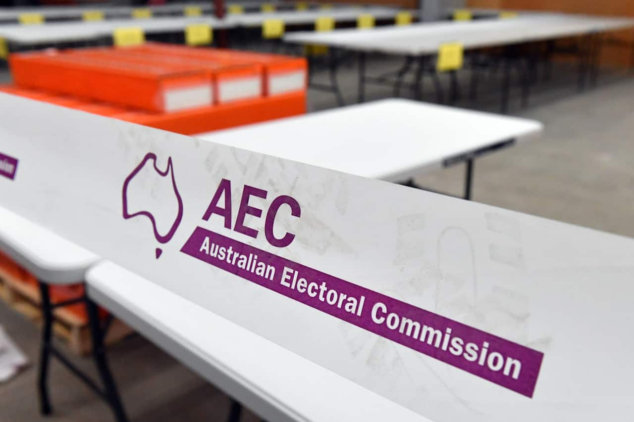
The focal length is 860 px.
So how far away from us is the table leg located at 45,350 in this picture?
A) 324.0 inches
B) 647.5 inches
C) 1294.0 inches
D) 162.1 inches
D
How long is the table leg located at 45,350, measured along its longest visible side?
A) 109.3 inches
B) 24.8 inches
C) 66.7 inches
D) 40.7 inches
B
